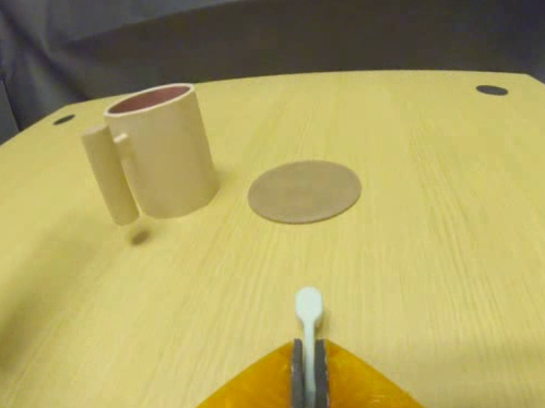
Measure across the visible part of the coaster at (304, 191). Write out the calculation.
Actual span ≈ 8.4 cm
Opposite edges: (249, 192), (362, 192)
Span in pixels = 362 - 249 = 113 px
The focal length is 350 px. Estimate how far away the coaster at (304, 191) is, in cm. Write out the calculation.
Distance = focal length × actual span / span in pixels = 350 × 8.4 / 113 = 26.0 cm
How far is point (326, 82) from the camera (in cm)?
54.5
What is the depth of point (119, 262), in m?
0.201
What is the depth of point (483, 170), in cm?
26.1
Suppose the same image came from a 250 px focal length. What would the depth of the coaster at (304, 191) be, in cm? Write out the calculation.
Distance = focal length × actual span / span in pixels = 250 × 8.4 / 113 = 18.6 cm
